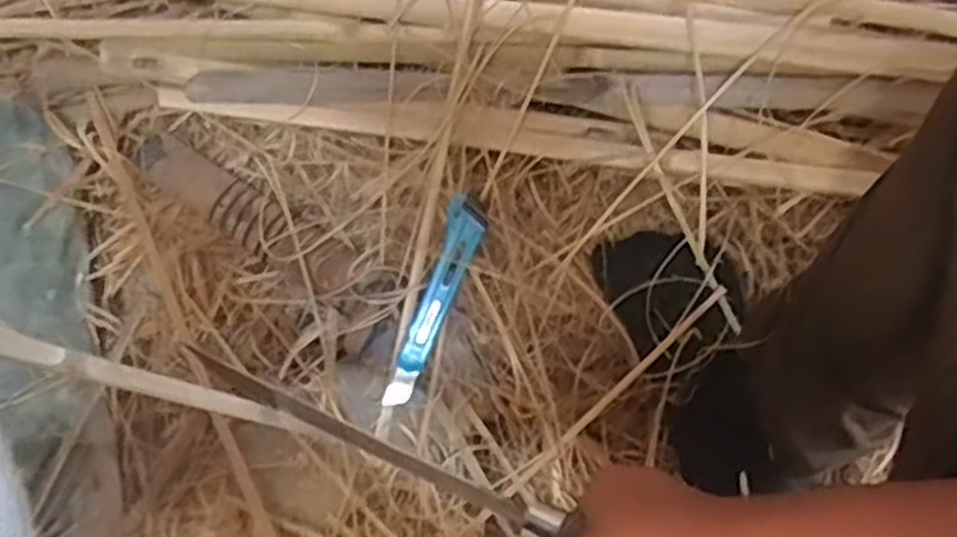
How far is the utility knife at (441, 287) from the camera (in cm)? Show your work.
Opposite edges: (474, 201), (402, 405)
Physical span across the view ≈ 16.9 cm
Span in pixels = √((474 − 402)² + (405 − 201)²) = 216 px
Focal length ≈ 850 px
Depth = focal length × physical span / span in pixels = 850 × 16.9 / 216 = 66.5 cm
